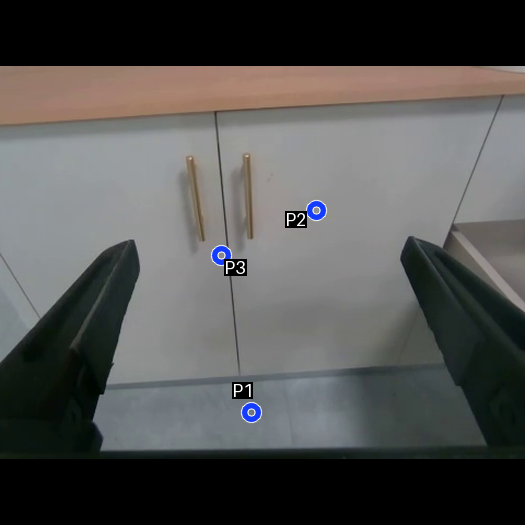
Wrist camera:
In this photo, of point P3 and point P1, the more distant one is point P1.
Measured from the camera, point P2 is 0.62 m away.
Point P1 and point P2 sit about 0.61 m from each other.
